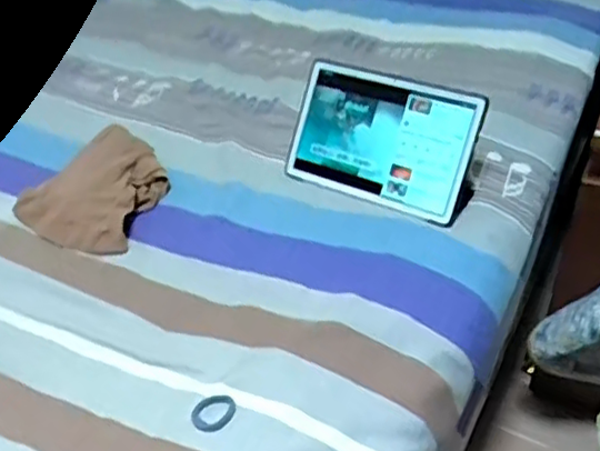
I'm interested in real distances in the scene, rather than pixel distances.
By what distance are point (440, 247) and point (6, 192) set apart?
59.1 cm

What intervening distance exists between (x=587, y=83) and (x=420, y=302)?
0.47m

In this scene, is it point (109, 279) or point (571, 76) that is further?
point (571, 76)

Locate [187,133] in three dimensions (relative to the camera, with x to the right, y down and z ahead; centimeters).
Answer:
(-17.4, -14.2, 108.3)

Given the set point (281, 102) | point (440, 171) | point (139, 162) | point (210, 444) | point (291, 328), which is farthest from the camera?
point (281, 102)

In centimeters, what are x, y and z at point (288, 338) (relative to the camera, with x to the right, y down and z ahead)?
(-1.2, 12.1, 75.1)

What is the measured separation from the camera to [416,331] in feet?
2.39

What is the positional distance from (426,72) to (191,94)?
380mm

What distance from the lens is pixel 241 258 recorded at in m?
0.94

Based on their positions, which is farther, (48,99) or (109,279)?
(48,99)

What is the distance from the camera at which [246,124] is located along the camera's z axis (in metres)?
1.06

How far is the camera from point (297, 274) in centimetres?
91.3

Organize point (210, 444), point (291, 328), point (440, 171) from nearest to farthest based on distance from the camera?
point (210, 444)
point (291, 328)
point (440, 171)

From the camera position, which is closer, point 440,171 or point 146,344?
point 146,344

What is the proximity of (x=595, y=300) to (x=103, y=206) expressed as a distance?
690 mm

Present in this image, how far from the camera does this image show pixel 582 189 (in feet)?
3.39

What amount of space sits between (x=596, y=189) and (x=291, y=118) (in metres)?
0.45

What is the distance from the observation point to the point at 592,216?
108.6 cm

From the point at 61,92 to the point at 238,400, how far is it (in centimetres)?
69.6

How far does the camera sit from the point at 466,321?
2.769 feet

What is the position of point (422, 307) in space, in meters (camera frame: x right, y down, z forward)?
(0.151, 0.100, 0.861)

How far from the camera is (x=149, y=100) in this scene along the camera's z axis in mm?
1137

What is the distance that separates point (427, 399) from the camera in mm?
725
